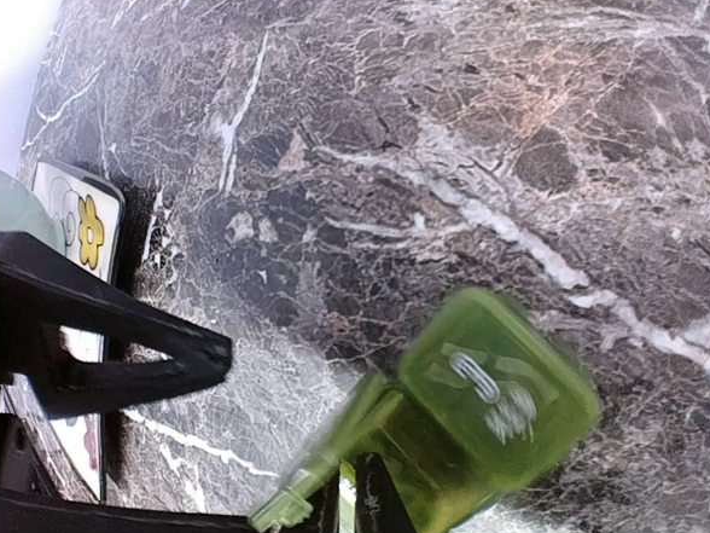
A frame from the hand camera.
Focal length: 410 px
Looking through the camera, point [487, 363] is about 8.1 cm away.
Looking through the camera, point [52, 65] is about 35.8 cm away.
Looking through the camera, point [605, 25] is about 8.5 cm away.
